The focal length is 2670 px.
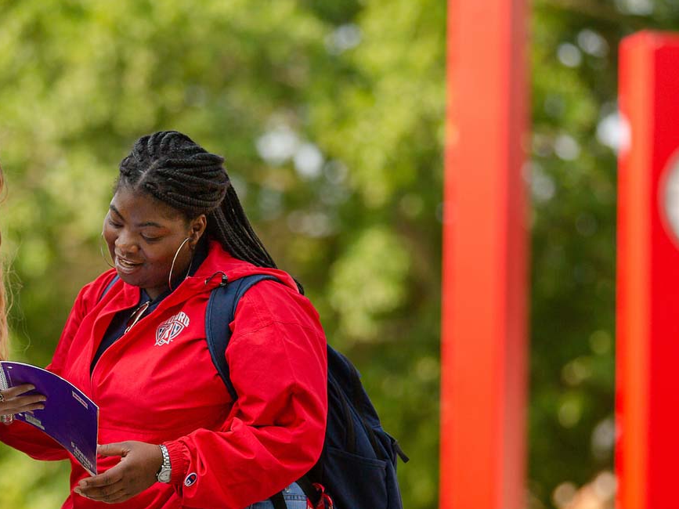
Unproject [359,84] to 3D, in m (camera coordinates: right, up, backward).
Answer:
(0.16, 1.36, -21.51)

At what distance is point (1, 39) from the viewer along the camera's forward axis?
21.3m

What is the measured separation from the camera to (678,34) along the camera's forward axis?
22.8 meters

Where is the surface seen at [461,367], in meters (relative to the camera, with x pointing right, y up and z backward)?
(0.60, -0.55, -13.04)

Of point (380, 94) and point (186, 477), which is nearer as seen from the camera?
point (186, 477)

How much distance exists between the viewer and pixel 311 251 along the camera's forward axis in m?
23.9

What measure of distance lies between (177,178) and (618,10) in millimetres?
19053

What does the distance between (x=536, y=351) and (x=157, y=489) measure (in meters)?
18.9

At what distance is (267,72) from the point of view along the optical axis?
69.8 feet

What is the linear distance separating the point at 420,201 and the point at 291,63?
5.23 ft

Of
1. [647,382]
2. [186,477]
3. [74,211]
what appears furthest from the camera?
[74,211]

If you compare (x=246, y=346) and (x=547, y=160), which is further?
(x=547, y=160)

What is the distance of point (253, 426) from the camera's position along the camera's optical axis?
12.9 feet

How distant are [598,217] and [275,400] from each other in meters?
18.2

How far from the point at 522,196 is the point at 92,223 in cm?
617

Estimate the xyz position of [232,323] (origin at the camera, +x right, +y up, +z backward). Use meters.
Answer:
(-0.16, -0.10, -4.07)

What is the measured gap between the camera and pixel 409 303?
24045 mm

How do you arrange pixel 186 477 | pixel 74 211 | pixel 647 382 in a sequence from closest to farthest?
1. pixel 186 477
2. pixel 647 382
3. pixel 74 211

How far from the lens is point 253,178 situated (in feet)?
71.8

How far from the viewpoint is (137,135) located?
1981 cm

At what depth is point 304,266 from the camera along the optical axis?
23.9 meters

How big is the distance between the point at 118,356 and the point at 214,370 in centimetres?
26

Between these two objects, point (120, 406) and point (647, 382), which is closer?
point (120, 406)
